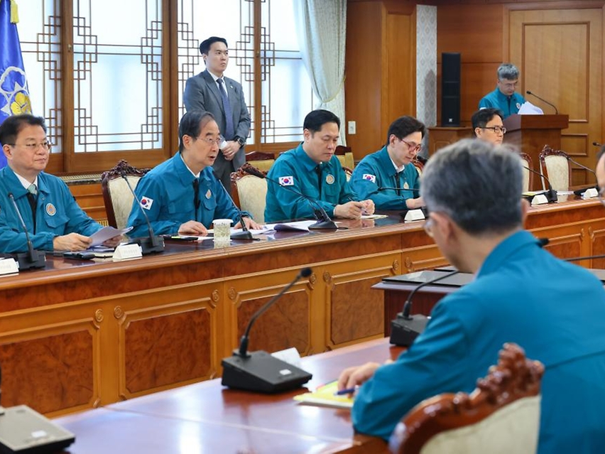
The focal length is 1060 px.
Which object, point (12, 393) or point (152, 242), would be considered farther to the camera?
point (152, 242)

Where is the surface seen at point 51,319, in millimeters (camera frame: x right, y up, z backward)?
(-800, -294, -3374)

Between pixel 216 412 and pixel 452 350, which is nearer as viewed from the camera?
pixel 452 350

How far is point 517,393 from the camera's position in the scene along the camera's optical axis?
4.35 ft

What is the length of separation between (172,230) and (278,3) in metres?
4.22

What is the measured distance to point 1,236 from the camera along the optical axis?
395 centimetres

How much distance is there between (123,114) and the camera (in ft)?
23.9

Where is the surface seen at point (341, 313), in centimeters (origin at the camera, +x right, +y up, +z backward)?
(16, -35, -432)

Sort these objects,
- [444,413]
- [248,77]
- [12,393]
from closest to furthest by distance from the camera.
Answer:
[444,413], [12,393], [248,77]

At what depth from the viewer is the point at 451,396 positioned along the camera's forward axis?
126 centimetres

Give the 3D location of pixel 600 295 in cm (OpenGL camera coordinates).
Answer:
(50, -11, -176)

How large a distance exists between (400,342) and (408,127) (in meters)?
3.22

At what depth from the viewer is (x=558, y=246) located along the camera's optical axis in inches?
220

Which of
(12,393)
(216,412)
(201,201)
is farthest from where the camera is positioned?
(201,201)

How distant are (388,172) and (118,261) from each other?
2380 millimetres

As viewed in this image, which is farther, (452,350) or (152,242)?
(152,242)

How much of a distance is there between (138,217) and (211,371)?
97 cm

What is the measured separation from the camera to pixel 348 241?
4.39 m

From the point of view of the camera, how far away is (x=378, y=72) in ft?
29.0

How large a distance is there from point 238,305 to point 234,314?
4 cm

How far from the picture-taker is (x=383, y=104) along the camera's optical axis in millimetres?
8870

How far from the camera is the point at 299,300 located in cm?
413

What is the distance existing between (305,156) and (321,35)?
3.34 meters
